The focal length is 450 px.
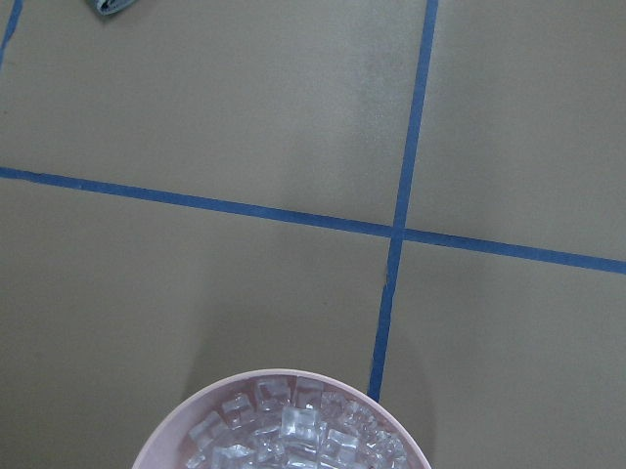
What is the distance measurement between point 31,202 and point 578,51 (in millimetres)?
509

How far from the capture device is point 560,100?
0.389 metres

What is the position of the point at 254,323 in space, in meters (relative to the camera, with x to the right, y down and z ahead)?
(-0.050, 0.077, 0.382)

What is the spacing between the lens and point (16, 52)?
0.440 m

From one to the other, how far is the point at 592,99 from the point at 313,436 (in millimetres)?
357

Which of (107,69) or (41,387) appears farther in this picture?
(107,69)

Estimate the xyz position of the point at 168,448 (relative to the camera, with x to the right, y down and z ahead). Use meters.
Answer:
(-0.098, 0.146, 0.306)

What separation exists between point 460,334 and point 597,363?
0.353ft

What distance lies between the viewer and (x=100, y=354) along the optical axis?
389 mm

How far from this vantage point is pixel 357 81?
40.6 centimetres

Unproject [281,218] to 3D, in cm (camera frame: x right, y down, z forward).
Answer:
(-2.9, -1.3, 39.4)

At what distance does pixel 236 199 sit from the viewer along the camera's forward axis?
1.311 ft

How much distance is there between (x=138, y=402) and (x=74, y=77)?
1.003 feet

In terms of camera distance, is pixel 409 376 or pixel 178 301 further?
pixel 178 301

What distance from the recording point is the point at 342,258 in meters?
0.384

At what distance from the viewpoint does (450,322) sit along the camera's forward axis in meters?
0.369

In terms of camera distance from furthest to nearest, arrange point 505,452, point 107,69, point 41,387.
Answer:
point 107,69
point 41,387
point 505,452

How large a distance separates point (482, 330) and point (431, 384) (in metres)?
0.060

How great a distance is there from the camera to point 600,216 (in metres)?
0.372

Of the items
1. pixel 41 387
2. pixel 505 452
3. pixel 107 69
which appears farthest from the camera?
pixel 107 69

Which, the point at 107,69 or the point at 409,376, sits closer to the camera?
the point at 409,376

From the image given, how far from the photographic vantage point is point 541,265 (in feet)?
1.216

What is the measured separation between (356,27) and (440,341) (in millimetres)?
288
